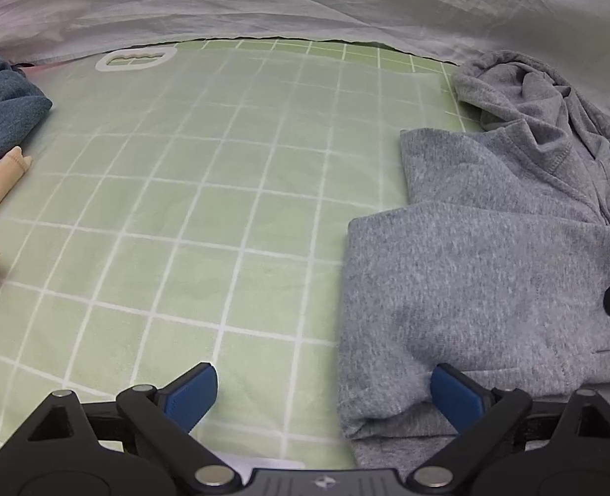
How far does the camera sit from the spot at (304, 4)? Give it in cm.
37.1cm
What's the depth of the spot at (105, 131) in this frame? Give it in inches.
10.4in
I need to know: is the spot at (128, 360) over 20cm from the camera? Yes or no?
no
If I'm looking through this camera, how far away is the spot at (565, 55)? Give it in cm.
35.1cm
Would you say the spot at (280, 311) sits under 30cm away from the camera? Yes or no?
yes
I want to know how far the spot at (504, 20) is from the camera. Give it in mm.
343mm
